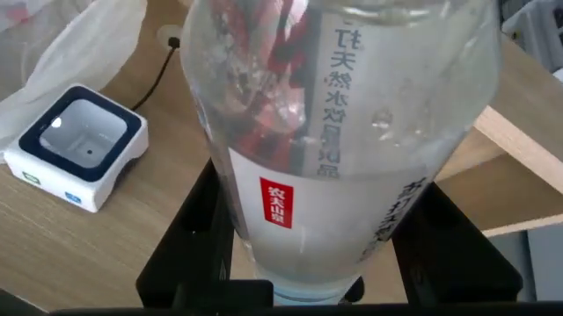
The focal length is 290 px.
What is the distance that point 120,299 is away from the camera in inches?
12.63

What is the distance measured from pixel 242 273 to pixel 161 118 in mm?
255

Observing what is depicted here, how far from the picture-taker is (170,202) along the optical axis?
0.389m

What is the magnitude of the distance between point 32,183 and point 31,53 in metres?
0.180

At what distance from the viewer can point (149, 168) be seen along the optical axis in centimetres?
39.7

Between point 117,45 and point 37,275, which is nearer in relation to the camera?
point 37,275

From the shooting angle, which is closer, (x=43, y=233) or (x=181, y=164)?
(x=43, y=233)

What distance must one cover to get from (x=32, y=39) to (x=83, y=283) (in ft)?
1.071

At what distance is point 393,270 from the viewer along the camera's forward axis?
49.3 cm

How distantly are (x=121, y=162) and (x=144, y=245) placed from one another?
107 mm

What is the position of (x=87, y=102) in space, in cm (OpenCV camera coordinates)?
(-23.5, -6.6, 34.5)

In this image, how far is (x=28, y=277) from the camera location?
29.7 cm

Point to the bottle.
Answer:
[342, 150]

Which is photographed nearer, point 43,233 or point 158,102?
point 43,233

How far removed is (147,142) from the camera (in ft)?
1.313

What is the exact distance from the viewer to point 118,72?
1.427 feet

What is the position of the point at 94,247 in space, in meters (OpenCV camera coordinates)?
(-0.218, 0.106, 0.332)

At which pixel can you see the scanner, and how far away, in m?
[78,144], 0.329 m

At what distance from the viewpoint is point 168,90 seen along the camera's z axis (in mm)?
456
